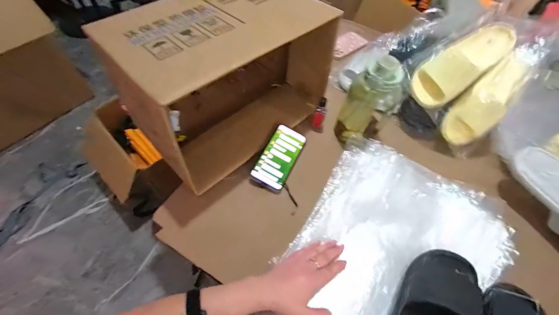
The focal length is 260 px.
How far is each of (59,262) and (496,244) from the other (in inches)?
59.92

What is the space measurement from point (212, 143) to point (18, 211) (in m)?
1.248

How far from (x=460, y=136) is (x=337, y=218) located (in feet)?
1.265

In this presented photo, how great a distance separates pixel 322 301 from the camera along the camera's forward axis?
44.3 cm

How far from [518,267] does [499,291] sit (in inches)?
11.90

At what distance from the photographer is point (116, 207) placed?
1250 mm

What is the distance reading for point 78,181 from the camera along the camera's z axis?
1314mm

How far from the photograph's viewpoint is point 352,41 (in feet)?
2.930

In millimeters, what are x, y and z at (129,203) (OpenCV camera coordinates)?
(-719, 220, 1253)

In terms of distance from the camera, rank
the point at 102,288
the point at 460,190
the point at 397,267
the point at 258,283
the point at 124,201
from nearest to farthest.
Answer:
the point at 258,283, the point at 397,267, the point at 460,190, the point at 102,288, the point at 124,201

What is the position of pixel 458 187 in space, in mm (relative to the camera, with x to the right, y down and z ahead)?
(377, 64, 548)

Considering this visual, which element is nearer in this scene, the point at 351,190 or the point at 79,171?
the point at 351,190

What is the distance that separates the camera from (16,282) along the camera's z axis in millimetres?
1071

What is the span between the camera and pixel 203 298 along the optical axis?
0.406 metres

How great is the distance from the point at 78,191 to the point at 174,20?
1.176 meters

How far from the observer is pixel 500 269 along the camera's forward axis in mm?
496

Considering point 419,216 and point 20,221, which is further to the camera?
point 20,221

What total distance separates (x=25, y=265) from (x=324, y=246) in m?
1.338

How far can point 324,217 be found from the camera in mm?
525

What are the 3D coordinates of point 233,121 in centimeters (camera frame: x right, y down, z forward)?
(-11.3, -8.9, 64.1)

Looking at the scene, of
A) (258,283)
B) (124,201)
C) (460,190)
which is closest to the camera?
(258,283)

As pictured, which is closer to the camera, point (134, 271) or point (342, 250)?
point (342, 250)

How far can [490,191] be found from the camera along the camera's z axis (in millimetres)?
667
